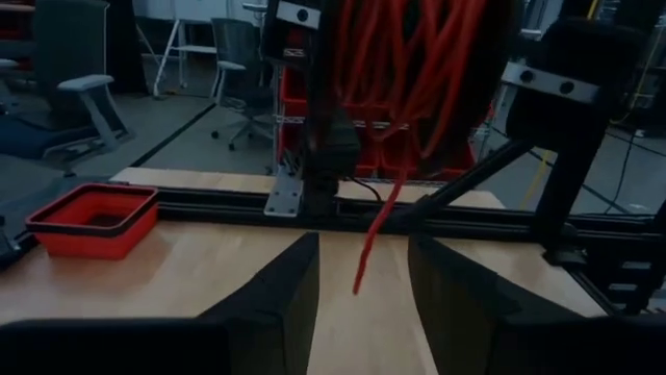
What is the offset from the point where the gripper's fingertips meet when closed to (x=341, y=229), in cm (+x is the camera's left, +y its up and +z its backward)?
(0.0, -4.1, -40.4)

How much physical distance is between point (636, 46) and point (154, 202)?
51.6 cm

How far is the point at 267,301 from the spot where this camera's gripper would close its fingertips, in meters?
0.052

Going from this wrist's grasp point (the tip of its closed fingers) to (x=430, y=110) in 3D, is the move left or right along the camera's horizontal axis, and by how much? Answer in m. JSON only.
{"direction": "right", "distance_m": 0.022}

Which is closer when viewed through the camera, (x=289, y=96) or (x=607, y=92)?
(x=607, y=92)

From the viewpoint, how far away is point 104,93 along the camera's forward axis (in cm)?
157.7

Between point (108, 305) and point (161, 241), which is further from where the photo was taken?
point (161, 241)

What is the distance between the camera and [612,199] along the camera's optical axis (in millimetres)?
2517

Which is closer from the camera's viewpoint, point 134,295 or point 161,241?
point 134,295

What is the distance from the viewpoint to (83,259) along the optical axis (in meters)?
0.413

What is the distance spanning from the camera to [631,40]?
0.534ft

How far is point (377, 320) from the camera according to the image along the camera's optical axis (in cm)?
36.5

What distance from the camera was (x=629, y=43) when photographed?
6.44 inches

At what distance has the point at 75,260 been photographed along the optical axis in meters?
0.409

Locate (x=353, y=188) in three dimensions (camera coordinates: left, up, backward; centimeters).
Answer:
(-3.3, 0.4, -62.3)

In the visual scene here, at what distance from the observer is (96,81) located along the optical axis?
1472mm

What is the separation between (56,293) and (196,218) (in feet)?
0.604

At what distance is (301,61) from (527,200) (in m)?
2.585

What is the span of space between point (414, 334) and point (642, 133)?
4.753m

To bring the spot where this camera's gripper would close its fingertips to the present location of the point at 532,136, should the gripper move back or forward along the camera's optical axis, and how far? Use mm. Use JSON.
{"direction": "forward", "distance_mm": 79}

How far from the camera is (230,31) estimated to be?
9.561ft

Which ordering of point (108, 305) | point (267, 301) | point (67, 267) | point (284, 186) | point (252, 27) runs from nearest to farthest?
point (267, 301) → point (108, 305) → point (67, 267) → point (284, 186) → point (252, 27)

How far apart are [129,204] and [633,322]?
0.549 meters

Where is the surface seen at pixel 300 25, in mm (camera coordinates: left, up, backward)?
(19, 91, -185)

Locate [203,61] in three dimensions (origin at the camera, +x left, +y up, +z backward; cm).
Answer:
(177.1, 172.4, -450.3)

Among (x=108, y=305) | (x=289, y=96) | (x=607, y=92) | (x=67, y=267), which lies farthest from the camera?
(x=289, y=96)

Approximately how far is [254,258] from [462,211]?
1.122ft
